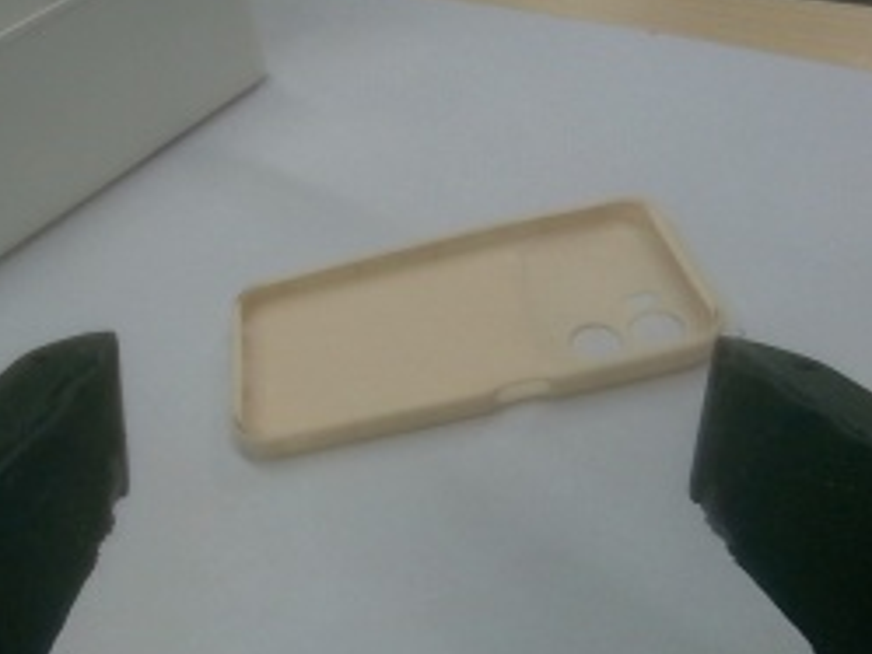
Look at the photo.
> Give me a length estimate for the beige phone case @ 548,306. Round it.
17 centimetres.
